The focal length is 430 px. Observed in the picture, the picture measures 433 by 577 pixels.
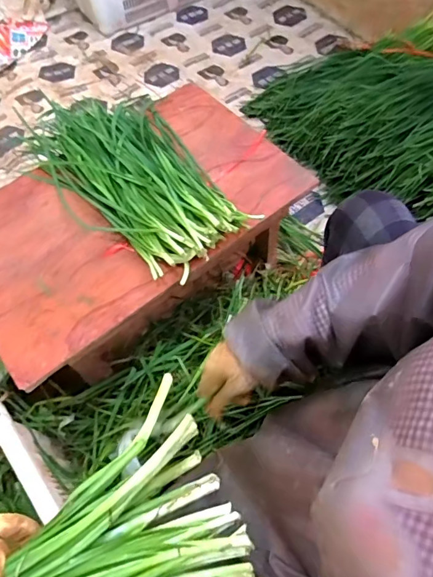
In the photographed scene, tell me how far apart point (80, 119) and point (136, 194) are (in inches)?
9.26

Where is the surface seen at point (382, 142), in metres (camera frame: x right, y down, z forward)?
(0.388, -0.342, 1.012)

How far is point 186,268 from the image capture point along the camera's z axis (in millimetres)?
669

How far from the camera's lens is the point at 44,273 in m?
0.705

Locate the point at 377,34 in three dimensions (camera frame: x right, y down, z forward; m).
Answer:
(0.504, -0.797, 1.354)

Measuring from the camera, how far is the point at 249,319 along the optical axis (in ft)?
1.628

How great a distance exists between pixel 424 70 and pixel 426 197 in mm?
349

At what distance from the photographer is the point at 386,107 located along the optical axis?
1.007 m

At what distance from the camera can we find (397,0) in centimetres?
119.7

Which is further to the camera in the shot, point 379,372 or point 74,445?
point 74,445

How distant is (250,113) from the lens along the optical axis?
4.181ft

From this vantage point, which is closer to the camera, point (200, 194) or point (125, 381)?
point (200, 194)

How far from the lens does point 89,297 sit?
690 mm

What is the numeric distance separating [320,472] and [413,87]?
964mm

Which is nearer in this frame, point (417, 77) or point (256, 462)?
point (256, 462)

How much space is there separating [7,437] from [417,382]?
0.539 m

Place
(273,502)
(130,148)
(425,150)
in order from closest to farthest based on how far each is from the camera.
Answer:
(273,502), (130,148), (425,150)

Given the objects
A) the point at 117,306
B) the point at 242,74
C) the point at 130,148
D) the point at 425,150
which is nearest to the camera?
the point at 117,306

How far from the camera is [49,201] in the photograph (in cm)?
76.3

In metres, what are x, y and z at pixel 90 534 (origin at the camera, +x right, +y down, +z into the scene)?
(-0.092, 0.181, 0.318)

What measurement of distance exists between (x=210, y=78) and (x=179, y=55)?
0.493ft

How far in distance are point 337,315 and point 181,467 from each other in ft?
0.682

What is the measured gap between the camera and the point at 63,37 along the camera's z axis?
145.9 centimetres
